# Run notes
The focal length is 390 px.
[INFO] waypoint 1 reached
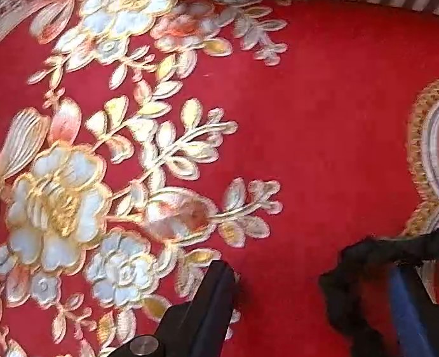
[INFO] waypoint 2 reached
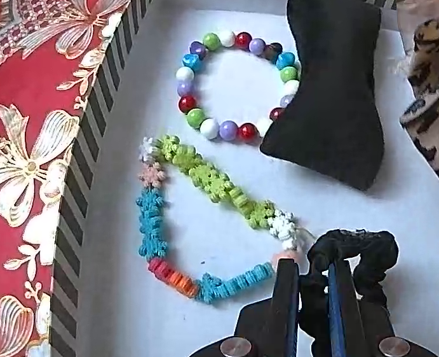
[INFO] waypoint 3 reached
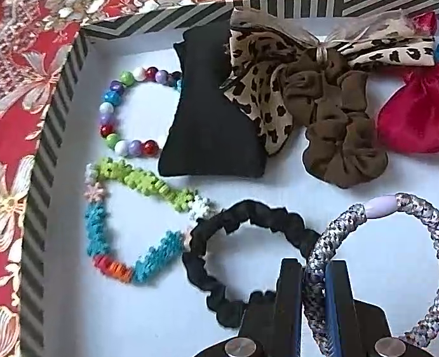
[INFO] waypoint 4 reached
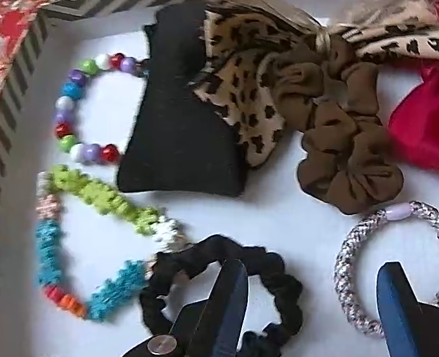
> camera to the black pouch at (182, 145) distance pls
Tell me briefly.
Close to 16.1 centimeters.
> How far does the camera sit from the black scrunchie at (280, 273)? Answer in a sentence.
It's roughly 15.2 centimeters from the lens.
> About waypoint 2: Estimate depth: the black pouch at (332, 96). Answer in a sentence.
The black pouch at (332, 96) sits about 16.1 centimeters away.
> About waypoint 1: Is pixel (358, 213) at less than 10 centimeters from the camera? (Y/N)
N
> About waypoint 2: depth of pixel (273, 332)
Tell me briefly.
Roughly 8.4 centimeters from the viewpoint.
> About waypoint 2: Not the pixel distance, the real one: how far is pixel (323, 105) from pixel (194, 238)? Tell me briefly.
About 8.2 centimeters apart.
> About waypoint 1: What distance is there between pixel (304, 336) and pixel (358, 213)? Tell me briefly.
approx 4.6 centimeters
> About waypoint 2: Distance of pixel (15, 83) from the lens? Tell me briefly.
Roughly 22.1 centimeters.
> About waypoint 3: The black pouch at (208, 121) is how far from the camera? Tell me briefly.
Roughly 20.3 centimeters.
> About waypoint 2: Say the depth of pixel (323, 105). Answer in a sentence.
Pixel (323, 105) sits about 16.2 centimeters away.
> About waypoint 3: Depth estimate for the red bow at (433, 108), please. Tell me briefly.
Estimated at 19.6 centimeters.
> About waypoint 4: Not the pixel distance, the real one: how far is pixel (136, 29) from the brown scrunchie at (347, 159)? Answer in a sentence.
The distance is about 14.7 centimeters.
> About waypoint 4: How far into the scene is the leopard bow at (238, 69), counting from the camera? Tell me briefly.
Close to 17.2 centimeters.
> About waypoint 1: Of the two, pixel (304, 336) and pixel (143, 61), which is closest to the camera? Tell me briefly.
Pixel (304, 336), I think.
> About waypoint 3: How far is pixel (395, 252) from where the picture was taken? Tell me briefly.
Somewhere near 18.6 centimeters.
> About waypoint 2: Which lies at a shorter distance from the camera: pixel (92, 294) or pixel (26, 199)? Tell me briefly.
Pixel (92, 294), it seems.
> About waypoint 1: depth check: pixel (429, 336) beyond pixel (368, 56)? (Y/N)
N
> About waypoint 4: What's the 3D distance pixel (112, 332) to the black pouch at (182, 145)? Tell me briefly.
~8.7 centimeters
